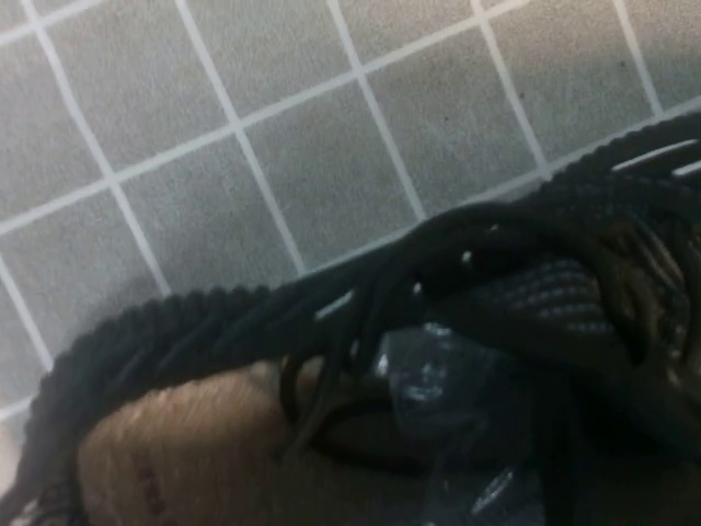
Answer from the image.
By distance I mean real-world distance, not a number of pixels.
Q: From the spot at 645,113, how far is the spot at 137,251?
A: It comes to 155 millimeters.
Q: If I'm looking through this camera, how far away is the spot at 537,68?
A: The spot at 537,68 sits about 194 millimeters away.
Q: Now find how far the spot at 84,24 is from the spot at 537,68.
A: I get 129 millimeters.
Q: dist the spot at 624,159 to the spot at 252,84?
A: Close to 110 millimeters.
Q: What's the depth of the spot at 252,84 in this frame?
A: Roughly 189 millimeters.
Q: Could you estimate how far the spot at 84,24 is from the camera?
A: 185 millimeters, roughly.
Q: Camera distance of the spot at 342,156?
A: Roughly 192 millimeters.
